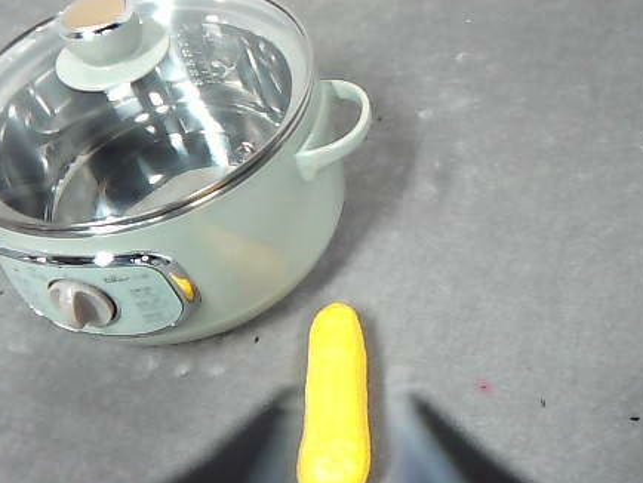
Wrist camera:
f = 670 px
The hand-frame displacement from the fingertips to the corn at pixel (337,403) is 1.0 centimetres to the left, 14.1 centimetres down and 22.0 centimetres forward.
